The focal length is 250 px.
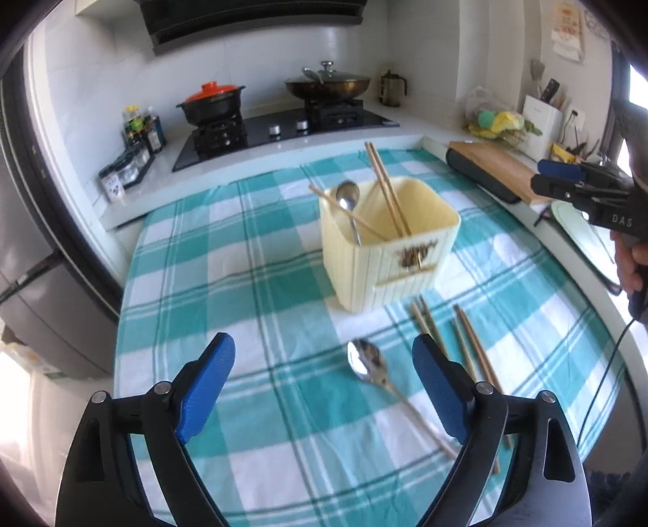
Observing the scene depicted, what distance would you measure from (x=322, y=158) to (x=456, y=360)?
0.593 meters

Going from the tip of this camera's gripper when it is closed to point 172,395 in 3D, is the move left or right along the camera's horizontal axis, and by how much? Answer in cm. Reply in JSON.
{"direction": "left", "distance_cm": 5.1}

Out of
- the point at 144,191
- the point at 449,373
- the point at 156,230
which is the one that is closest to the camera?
the point at 449,373

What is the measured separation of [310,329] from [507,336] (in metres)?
0.300

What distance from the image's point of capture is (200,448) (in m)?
0.218

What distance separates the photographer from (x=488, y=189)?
1.688 ft

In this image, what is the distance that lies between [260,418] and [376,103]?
132.4cm

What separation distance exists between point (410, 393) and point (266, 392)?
6.85 inches

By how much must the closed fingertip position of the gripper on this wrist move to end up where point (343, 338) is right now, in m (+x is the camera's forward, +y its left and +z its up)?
(0.188, -0.028, -0.057)

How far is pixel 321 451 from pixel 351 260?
0.714ft

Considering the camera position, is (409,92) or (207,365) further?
(409,92)

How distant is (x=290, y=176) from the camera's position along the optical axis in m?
0.607

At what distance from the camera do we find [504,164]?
1.680ft

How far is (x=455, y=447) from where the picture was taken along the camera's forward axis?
0.669 feet

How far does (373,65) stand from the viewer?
0.932 metres

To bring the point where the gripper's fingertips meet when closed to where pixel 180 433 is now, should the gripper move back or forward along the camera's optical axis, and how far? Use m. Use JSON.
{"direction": "back", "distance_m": 0.076}

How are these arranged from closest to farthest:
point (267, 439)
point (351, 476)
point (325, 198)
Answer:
point (351, 476)
point (267, 439)
point (325, 198)

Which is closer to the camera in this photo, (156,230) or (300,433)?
(300,433)

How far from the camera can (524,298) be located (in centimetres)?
33.1

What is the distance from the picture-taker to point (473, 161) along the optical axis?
538 millimetres

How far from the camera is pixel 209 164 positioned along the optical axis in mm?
601

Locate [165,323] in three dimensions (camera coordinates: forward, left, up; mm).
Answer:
(341, 253, -88)

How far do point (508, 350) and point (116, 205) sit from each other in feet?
3.124

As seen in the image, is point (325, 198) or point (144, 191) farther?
point (144, 191)

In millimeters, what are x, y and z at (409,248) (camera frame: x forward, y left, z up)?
(267, -97, 22)

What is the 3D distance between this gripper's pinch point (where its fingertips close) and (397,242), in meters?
0.161

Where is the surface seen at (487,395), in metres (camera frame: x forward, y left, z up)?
(0.064, -0.057, -0.043)
